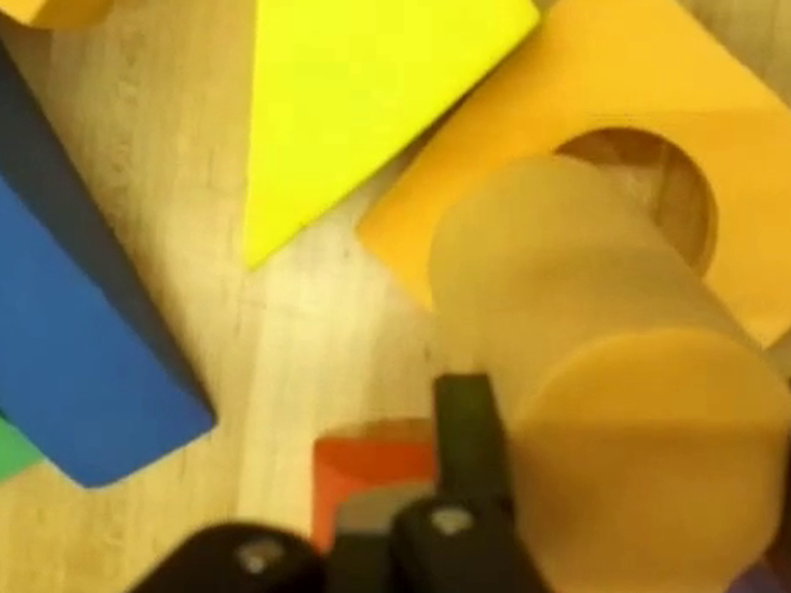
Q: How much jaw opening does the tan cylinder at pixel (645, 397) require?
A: 3.0 centimeters
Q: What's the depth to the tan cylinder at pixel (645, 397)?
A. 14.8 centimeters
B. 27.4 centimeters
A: A
